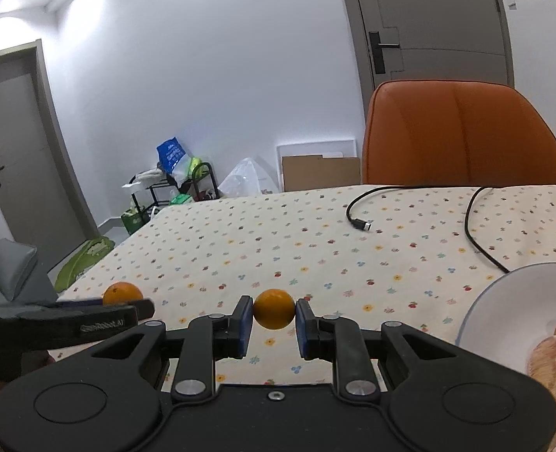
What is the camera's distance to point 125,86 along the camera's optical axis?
1.727 metres

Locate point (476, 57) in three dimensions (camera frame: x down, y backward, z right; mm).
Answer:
(-882, -1044, 1023)

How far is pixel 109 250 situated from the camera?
208.6cm

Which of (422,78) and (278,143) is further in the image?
(278,143)

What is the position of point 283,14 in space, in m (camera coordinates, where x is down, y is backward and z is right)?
(-1.140, -1.263, 0.030)

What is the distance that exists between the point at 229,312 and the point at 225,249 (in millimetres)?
110

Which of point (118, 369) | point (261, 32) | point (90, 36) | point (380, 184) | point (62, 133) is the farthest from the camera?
point (62, 133)

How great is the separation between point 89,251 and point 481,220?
2.672m

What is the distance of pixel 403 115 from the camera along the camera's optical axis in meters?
0.448

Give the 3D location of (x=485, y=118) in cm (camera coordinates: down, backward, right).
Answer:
(-21.6, -44.1, 41.2)

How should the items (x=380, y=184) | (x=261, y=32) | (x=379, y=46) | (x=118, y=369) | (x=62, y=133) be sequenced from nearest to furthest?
(x=118, y=369) < (x=380, y=184) < (x=379, y=46) < (x=261, y=32) < (x=62, y=133)

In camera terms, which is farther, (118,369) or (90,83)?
(90,83)

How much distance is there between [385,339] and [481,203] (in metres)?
0.344

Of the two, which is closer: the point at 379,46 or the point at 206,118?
the point at 379,46

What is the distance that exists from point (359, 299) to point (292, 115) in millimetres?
1487

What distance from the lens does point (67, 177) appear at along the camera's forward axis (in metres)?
2.069

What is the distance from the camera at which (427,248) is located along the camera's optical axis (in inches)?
10.41

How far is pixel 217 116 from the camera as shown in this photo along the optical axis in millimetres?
1678

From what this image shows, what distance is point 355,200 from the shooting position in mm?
374

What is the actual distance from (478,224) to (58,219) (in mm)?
2847

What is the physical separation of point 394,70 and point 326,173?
2.269 ft

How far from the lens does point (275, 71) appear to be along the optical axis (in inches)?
56.87

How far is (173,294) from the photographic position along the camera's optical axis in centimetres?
28.3
